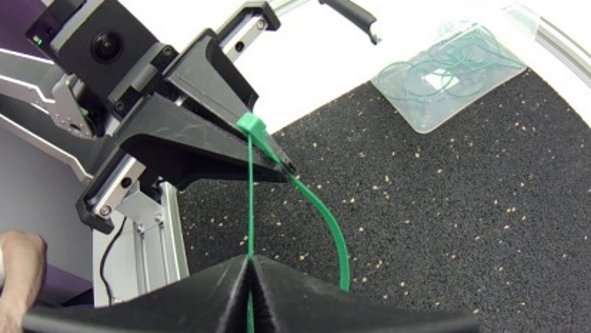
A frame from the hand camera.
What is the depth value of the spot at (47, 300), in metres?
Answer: approximately 1.303 metres
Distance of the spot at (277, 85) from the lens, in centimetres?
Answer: approximately 57.2 centimetres
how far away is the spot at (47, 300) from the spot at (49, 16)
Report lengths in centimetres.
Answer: approximately 187.7 centimetres
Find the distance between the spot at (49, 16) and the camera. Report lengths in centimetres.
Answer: approximately 14.5 centimetres
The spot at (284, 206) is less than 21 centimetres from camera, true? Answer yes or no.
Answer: no
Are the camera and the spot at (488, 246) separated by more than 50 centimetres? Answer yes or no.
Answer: no
